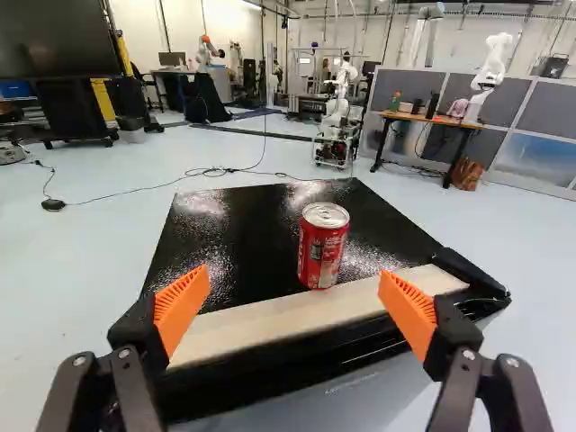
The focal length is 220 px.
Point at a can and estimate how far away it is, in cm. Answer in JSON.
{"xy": [323, 246], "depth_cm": 24.1}
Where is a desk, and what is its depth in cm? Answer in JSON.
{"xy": [427, 118], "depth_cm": 246.9}
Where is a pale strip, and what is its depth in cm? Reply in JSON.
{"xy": [271, 327], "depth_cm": 24.7}
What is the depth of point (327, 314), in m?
0.261
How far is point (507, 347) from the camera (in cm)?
104.8
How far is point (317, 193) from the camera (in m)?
0.527
